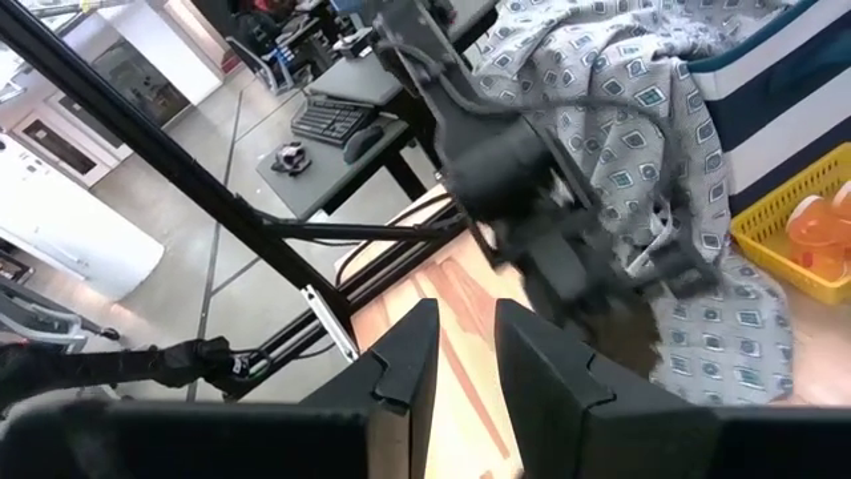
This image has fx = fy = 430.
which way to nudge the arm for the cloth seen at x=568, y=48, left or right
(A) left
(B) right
(B) right
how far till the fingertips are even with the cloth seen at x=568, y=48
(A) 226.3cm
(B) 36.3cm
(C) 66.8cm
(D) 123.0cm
(B) 36.3cm
